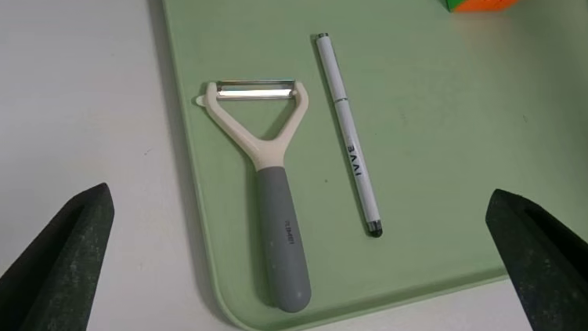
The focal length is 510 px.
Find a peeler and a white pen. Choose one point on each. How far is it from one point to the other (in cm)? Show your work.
Peeler: pixel (265, 150), depth ≈ 30.3 cm
White pen: pixel (358, 169), depth ≈ 32.9 cm
Gap across the image ≈ 6.2 cm
Depth gap = 32.9 − 30.3 = 2.6 cm
Straight-line distance = √(gap across the image² + depth gap²) = √(6.2² + 2.6²) = 6.7 cm
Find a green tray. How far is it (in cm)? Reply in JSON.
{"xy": [491, 102], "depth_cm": 38.2}
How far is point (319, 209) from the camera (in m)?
0.32
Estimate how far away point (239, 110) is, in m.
0.32
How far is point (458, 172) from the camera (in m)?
0.36
